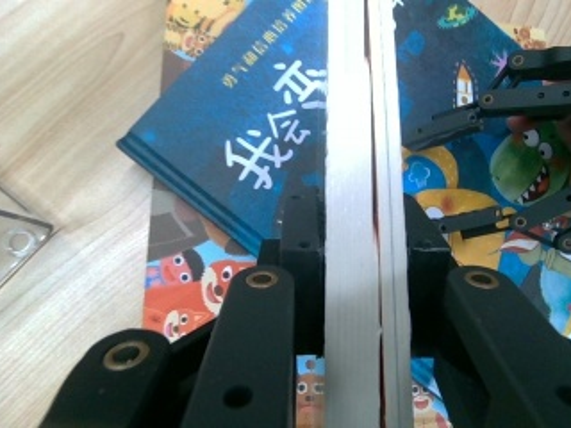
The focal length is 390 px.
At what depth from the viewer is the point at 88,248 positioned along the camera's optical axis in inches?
8.89

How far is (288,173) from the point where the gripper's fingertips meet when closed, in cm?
11.0

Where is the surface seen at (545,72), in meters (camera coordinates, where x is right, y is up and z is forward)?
(0.142, 0.078, 0.202)

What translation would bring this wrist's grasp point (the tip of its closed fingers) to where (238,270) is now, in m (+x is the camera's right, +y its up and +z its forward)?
(-0.043, -0.024, 0.102)

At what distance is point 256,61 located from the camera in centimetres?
22.3

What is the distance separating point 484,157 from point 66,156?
25.1 centimetres

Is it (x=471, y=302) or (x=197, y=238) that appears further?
(x=197, y=238)

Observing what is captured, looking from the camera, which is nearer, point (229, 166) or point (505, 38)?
point (229, 166)

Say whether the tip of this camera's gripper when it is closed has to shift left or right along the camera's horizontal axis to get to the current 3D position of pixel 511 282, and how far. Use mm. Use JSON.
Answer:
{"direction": "right", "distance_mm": 25}

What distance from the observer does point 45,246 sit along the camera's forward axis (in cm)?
22.3

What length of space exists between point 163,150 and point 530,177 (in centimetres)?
22.2

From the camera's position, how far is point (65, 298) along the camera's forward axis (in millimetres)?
221

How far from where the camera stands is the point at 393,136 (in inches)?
3.49

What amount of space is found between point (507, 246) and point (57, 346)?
265 mm

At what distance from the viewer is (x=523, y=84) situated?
22.9 cm

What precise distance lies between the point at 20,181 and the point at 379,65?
0.219 metres

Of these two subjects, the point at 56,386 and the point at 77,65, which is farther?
the point at 77,65

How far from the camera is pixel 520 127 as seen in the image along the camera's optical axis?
0.784ft

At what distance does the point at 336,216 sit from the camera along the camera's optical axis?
0.082 metres

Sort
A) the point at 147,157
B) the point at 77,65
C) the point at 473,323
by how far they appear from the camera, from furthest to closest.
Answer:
1. the point at 77,65
2. the point at 147,157
3. the point at 473,323

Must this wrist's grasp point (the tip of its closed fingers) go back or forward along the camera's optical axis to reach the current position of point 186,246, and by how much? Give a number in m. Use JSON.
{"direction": "forward", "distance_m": 0.101}

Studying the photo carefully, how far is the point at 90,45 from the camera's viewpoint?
0.795ft

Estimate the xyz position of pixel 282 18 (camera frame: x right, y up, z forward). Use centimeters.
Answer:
(-0.1, 11.6, 22.9)

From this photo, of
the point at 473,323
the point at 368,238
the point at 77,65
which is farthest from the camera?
the point at 77,65

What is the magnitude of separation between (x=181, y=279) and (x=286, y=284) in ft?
0.489

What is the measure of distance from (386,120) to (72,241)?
202mm

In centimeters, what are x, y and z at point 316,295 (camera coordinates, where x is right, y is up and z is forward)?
(0.7, -1.7, 8.1)
